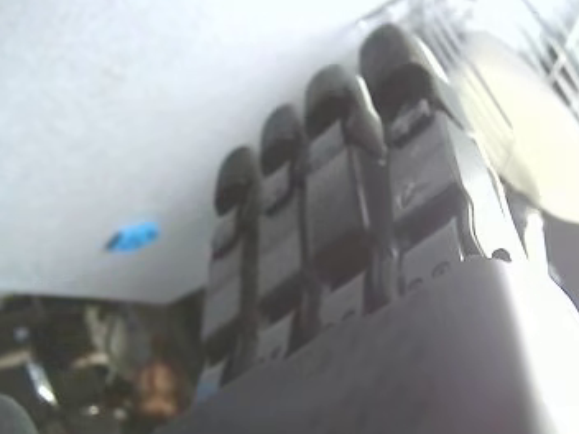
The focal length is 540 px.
- How far is the surface at (211, 87) from me, looking through this camera? In m, please.
- 0.359 m
- How far is the surface at (140, 4) from me, looking through this camera? In m, please.
- 0.260 m
- How far is the surface at (96, 168) from me, looking through this camera? In m, please.
- 0.379 m
- How far is the surface at (86, 145) from me, looking through this camera? In m, please.
- 0.346 m
- How far is the surface at (9, 66) from me, looking through this camera? In m, please.
- 0.252 m
- How far is the surface at (134, 94) from me, looking through this camera? In m, please.
- 0.324 m
